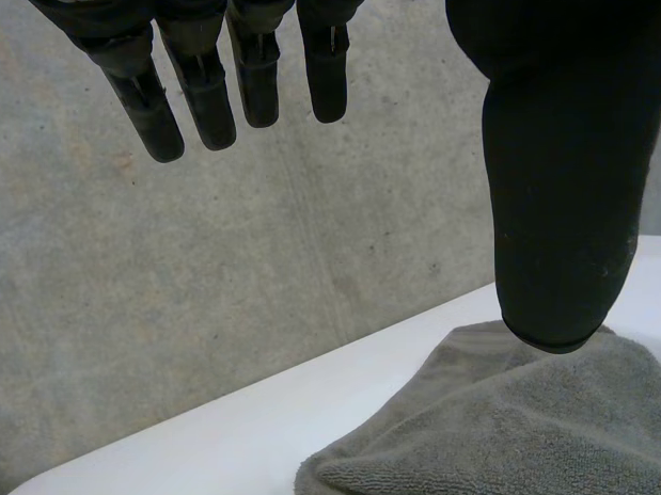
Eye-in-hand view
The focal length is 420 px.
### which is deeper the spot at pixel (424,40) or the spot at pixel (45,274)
spot at pixel (424,40)

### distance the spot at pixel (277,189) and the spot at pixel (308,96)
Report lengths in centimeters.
16.8

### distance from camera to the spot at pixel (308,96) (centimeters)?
71.5

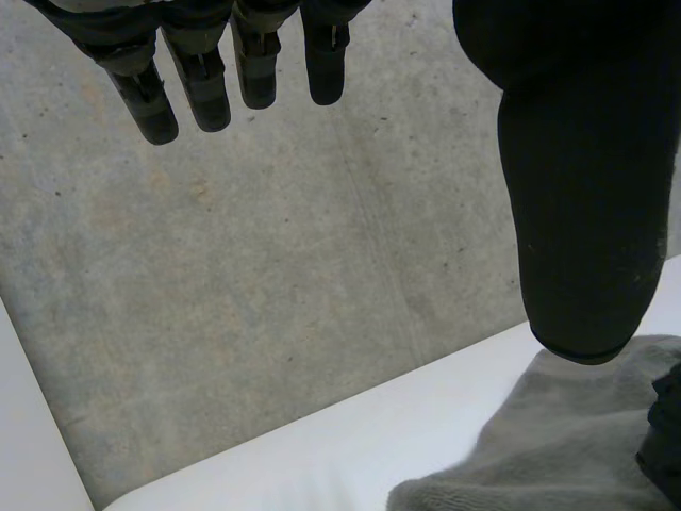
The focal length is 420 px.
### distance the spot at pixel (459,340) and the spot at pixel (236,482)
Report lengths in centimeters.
42.9

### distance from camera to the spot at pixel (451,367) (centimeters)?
69.5

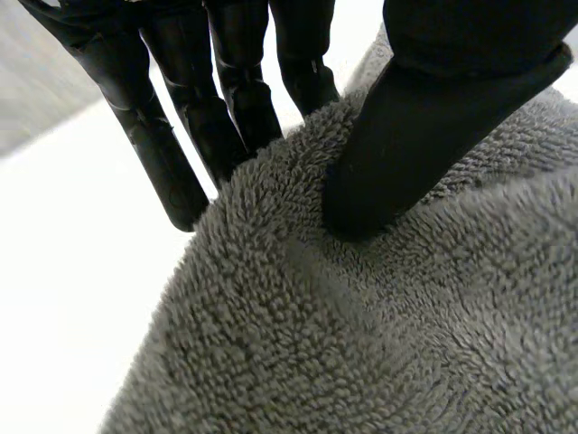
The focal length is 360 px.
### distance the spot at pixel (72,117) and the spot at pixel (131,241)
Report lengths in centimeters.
36.7

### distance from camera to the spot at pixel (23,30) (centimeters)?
50.0

